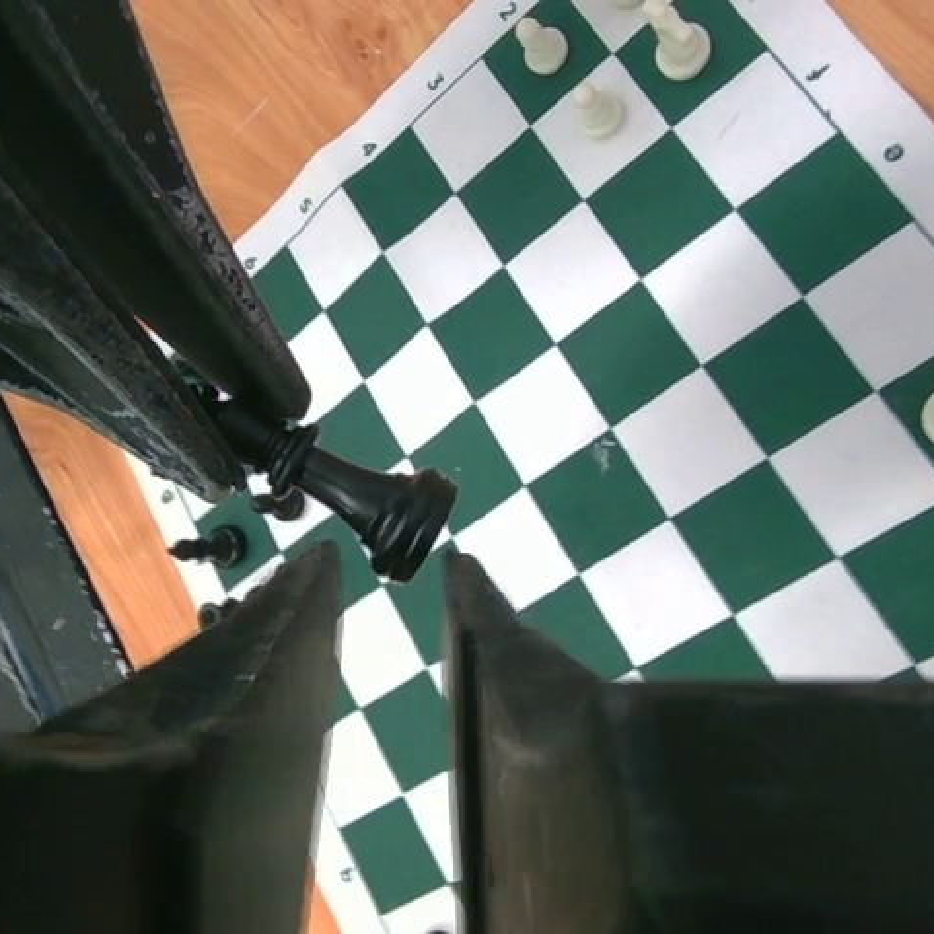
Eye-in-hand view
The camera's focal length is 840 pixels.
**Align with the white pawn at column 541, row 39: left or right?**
Right

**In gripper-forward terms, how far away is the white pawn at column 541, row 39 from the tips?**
Roughly 22.9 centimeters

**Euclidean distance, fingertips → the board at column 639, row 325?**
Roughly 17.3 centimeters

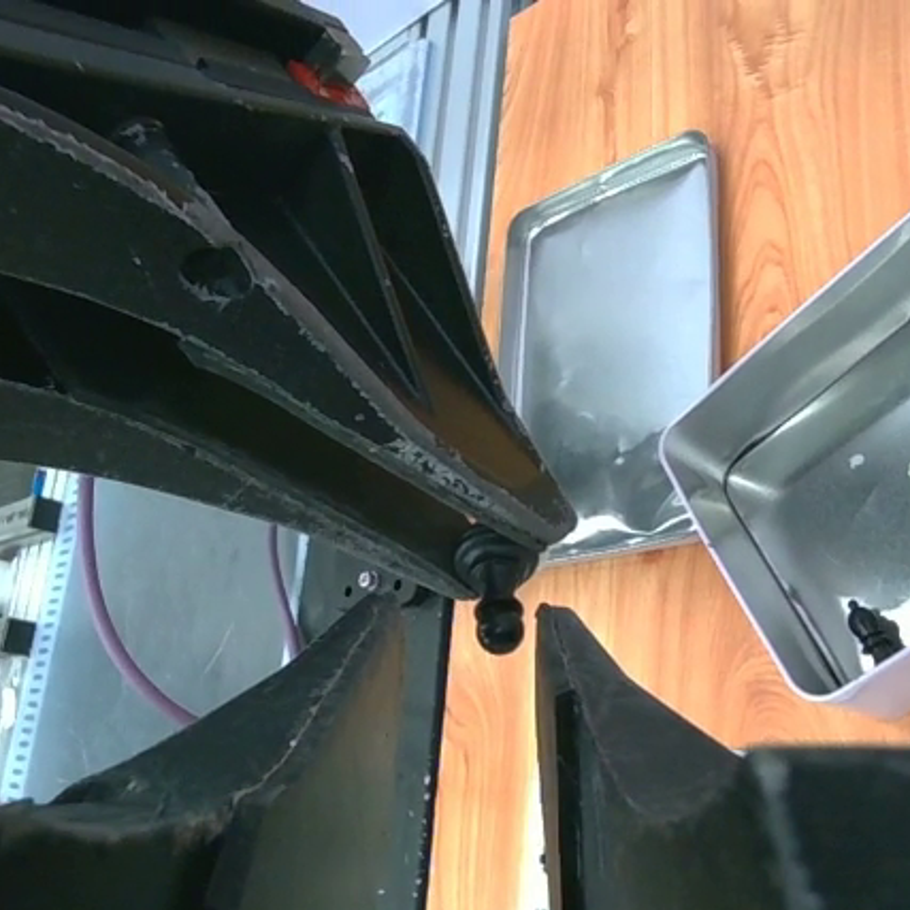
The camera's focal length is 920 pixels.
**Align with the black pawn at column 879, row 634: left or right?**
Right

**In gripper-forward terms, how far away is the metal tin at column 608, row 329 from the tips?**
Roughly 25.5 centimeters

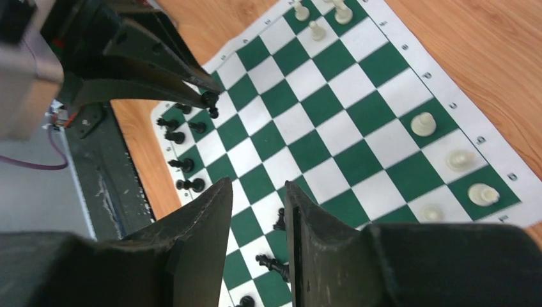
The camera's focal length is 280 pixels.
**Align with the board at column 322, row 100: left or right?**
Right

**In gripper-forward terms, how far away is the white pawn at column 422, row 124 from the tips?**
Roughly 9.9 centimeters

